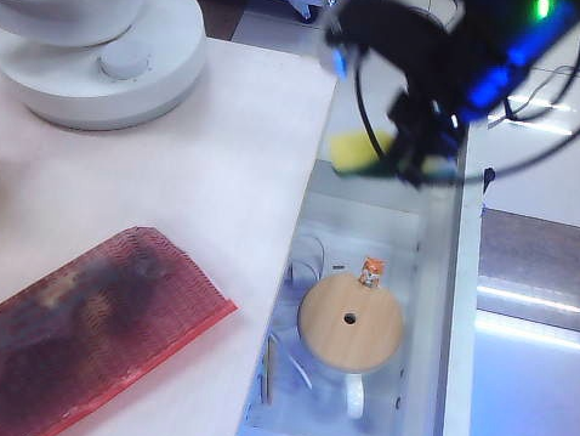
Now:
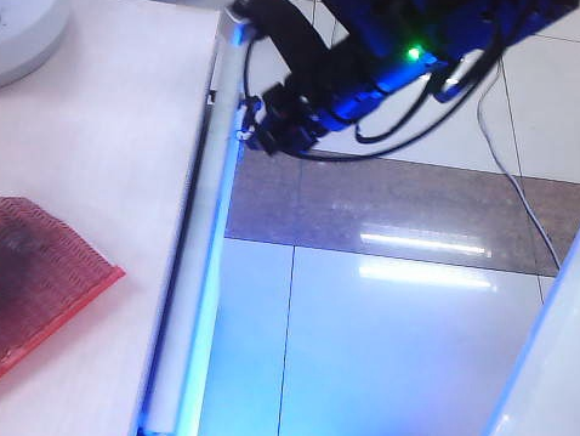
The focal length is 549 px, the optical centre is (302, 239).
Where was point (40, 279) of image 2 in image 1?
[162, 306]
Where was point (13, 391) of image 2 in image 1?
[128, 408]
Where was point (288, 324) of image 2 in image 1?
hidden
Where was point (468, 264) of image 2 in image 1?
[568, 326]
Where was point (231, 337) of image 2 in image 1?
hidden
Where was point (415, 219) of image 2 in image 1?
[511, 273]
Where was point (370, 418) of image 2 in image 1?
out of view
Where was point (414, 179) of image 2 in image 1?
[513, 231]
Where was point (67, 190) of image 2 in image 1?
[190, 223]
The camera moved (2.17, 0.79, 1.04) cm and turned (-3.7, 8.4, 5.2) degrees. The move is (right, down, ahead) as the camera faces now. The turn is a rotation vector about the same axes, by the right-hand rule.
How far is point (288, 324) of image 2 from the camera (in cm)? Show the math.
Same point in image 1: hidden, so can't triangulate
Depth by eye ≈ 121.8 cm
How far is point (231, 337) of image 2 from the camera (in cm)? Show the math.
Same point in image 1: hidden, so can't triangulate
Depth by eye ≈ 118.7 cm
